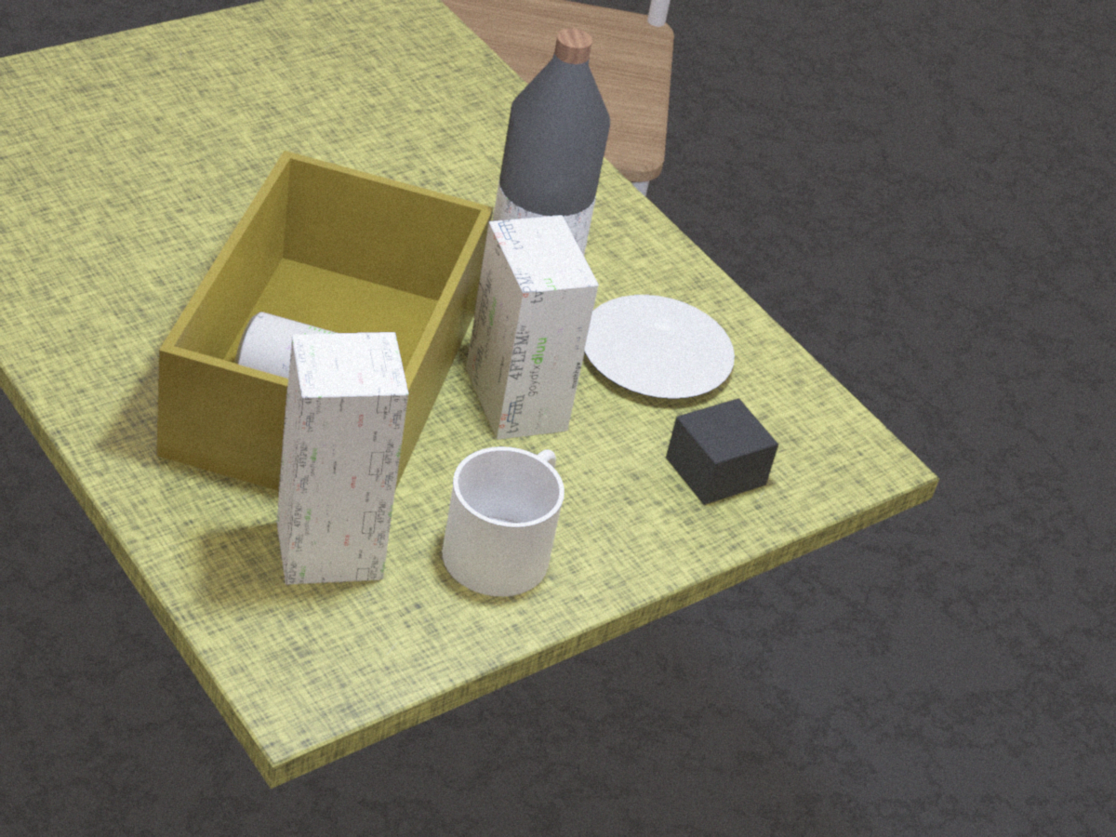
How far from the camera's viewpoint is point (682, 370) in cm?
188.7

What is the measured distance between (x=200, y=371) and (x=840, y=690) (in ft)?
4.698

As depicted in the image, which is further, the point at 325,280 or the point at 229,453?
the point at 325,280

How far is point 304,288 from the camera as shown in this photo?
6.211 ft

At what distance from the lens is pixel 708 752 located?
2.705 metres

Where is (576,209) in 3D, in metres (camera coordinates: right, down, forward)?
(0.016, -0.184, 1.783)

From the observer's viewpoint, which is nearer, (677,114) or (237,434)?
(237,434)

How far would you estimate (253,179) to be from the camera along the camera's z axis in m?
2.008

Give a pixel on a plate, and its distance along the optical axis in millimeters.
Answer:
(658, 346), 1908 millimeters

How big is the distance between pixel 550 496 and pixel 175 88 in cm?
71.4

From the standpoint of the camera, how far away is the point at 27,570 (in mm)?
2758

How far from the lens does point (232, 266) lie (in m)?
1.746

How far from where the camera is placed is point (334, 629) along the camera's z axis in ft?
5.250

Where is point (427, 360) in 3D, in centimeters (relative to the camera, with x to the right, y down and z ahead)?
(-11.0, -4.9, 169.6)

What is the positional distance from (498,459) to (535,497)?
46 mm

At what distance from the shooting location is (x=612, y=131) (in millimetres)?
2923

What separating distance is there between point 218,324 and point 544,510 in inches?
13.11

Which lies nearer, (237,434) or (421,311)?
(237,434)
